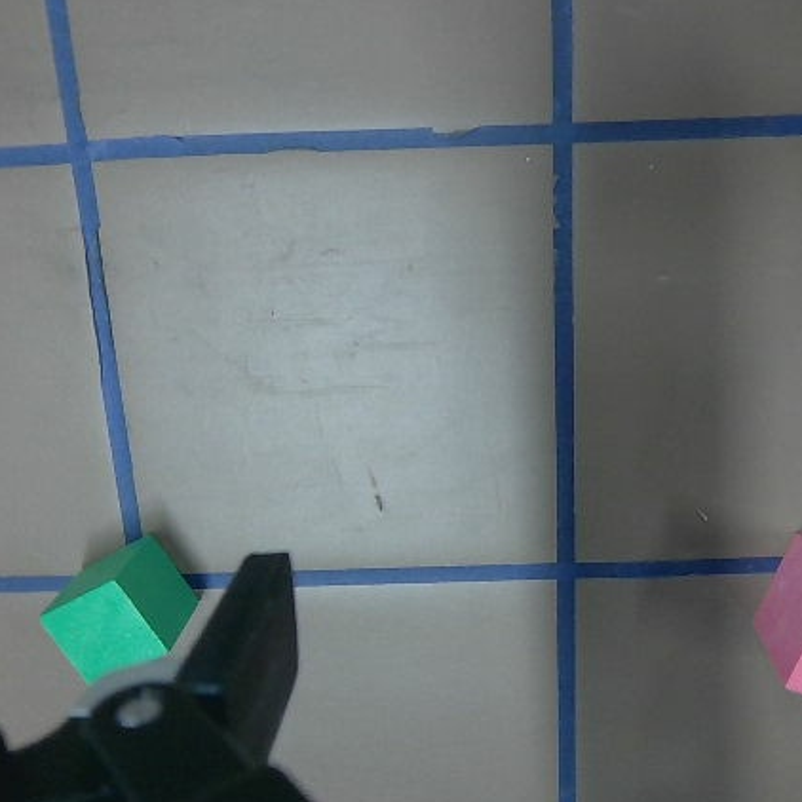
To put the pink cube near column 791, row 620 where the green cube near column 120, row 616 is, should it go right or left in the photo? left
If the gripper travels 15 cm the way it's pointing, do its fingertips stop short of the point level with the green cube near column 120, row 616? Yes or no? yes
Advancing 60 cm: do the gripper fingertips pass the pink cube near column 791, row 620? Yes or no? yes
